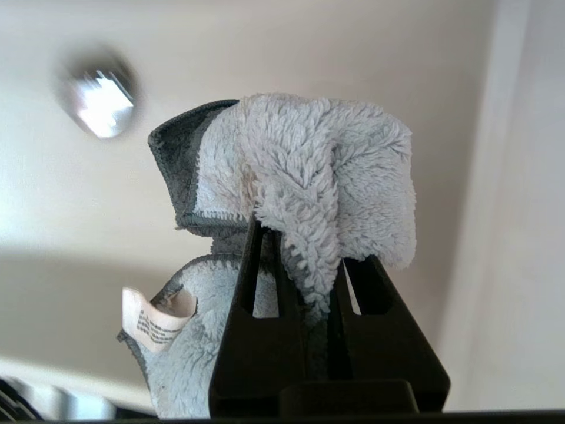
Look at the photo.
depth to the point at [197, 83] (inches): 12.7
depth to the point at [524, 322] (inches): 9.7
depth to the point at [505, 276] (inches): 9.6
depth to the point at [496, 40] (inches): 8.9
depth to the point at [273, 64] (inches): 11.7
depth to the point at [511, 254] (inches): 9.5
